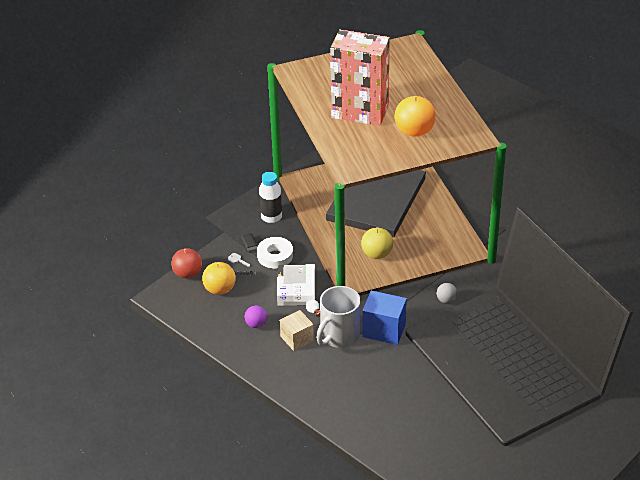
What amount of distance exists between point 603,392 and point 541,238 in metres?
0.299

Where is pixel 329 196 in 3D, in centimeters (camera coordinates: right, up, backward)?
(2.0, 9.1, -288.0)

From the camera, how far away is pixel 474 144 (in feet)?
8.346

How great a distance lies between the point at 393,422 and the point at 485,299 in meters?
0.348

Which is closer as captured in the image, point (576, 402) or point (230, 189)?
point (576, 402)

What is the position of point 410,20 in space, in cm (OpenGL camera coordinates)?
(30.0, 72.8, -454.2)

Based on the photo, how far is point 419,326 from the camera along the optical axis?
2597 mm

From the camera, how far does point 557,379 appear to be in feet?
8.173

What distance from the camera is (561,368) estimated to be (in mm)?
2510

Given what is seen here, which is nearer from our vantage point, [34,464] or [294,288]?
[294,288]

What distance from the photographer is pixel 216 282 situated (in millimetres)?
2648

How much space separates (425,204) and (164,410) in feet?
2.984

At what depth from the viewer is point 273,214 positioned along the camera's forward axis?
2.822m

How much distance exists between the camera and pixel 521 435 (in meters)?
2.401

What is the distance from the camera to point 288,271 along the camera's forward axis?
268.9 centimetres

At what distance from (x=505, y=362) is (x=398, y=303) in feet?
0.739

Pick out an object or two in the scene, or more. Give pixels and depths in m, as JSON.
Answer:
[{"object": "box", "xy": [360, 77], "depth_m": 2.527}]
